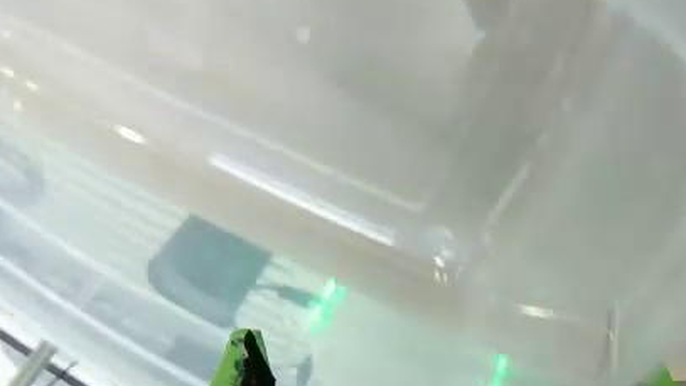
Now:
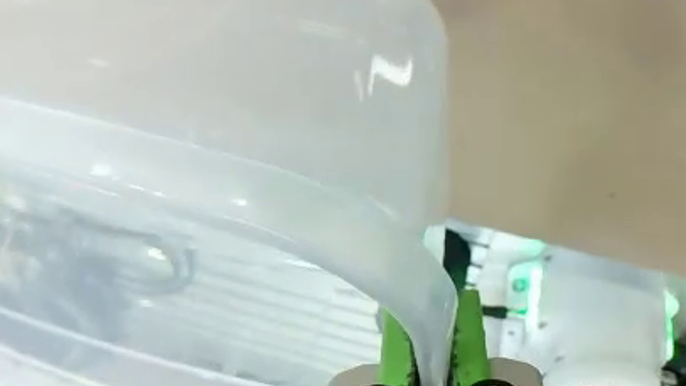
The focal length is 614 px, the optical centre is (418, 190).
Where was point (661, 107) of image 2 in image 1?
[351, 66]
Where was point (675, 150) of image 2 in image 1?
[387, 145]
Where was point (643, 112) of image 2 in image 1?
[321, 71]
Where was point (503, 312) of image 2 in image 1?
[303, 300]
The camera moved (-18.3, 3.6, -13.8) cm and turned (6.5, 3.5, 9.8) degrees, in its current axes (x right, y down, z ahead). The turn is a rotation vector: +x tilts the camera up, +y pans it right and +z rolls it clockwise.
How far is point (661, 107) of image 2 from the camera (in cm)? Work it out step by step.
In image 1: (351, 66)
Lens distortion: too large to triangulate
Depth by eye ≈ 34.1 cm
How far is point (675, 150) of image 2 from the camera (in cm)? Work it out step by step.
In image 1: (387, 145)
Lens distortion: too large to triangulate
Depth by eye ≈ 35.6 cm
